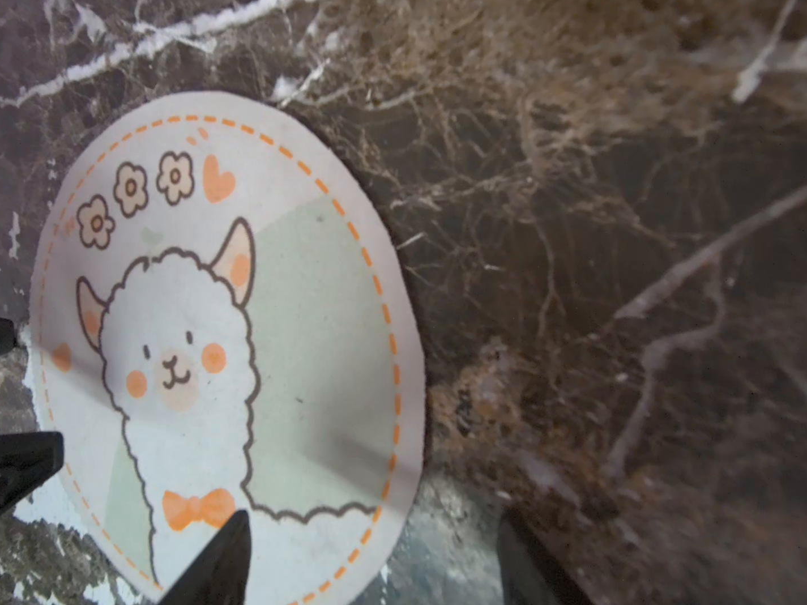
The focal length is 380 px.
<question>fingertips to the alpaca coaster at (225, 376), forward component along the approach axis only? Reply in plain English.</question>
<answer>Approx. 4.1cm.</answer>
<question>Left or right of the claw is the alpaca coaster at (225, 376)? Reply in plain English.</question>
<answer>The answer is left.</answer>
